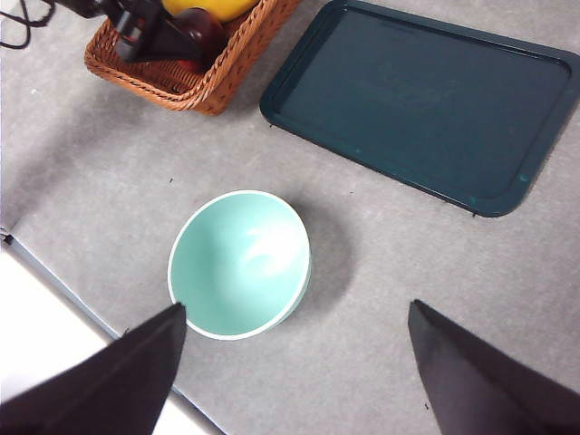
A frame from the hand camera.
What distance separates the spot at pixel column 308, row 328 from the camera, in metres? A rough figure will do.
approximately 0.34m
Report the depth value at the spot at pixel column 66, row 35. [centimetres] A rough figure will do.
approximately 59cm
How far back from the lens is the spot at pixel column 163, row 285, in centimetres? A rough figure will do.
approximately 40cm
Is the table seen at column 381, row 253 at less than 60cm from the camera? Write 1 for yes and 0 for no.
1
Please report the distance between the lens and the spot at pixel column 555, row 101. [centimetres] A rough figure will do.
approximately 34cm
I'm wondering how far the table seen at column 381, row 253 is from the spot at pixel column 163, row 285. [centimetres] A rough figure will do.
approximately 21cm
